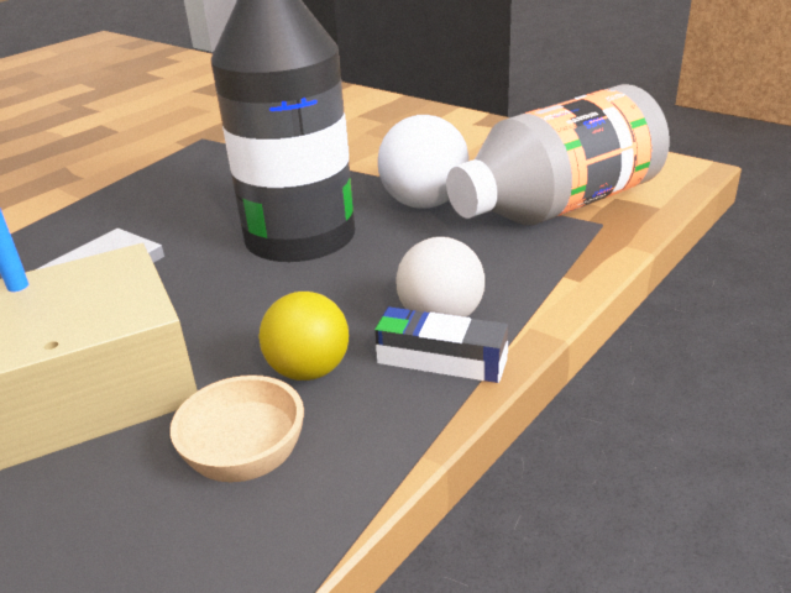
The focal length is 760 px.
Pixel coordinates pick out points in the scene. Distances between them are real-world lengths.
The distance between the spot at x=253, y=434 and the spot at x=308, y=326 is 0.050 m.
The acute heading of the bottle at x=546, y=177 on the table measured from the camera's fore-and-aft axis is 60 degrees.
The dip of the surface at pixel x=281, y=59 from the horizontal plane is 56 degrees.
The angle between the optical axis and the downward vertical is 57 degrees.
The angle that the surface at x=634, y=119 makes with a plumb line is 45 degrees.
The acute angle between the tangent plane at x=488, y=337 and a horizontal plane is 1 degree.
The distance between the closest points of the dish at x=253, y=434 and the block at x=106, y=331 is 0.009 m.
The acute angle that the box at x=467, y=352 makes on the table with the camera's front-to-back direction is 70 degrees.
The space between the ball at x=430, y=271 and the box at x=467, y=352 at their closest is 0.004 m.
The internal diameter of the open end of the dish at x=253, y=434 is 0.048 m.
